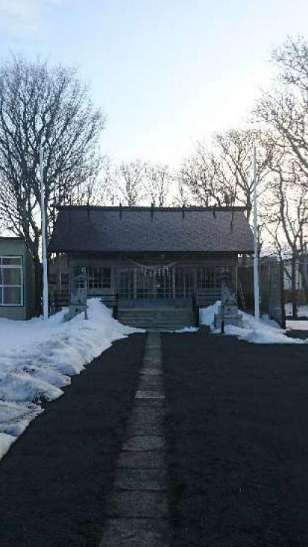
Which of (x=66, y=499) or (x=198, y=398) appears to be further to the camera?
(x=198, y=398)

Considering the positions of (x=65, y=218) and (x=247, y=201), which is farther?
(x=247, y=201)

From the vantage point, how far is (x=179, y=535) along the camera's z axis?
2.65m

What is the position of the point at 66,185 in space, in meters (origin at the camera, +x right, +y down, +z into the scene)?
(-5.38, -5.42, 33.13)

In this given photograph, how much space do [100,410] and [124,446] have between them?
57.3 inches

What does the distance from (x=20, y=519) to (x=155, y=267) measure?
2591 cm

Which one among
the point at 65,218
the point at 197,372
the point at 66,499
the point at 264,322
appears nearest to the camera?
the point at 66,499

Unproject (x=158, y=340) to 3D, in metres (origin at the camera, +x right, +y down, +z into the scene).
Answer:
(0.15, 2.22, 17.16)

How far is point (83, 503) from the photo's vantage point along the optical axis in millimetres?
3124

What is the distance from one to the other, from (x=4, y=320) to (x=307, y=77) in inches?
785

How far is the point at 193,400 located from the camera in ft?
21.2

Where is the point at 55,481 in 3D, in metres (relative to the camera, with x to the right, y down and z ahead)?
(-0.67, 1.42, 3.52)

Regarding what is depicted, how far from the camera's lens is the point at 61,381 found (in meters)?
7.44

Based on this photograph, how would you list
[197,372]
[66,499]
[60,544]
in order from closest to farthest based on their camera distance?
[60,544], [66,499], [197,372]

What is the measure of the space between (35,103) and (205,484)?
103ft

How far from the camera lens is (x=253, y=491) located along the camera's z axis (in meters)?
3.27

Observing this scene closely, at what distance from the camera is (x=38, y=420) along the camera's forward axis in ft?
17.3

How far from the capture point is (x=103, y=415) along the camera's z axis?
5585mm

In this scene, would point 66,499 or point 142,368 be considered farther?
point 142,368

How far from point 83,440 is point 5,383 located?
217 centimetres

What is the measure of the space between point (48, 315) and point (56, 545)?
24.0 metres

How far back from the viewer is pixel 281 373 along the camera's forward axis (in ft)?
29.2

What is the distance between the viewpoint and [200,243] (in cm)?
2942
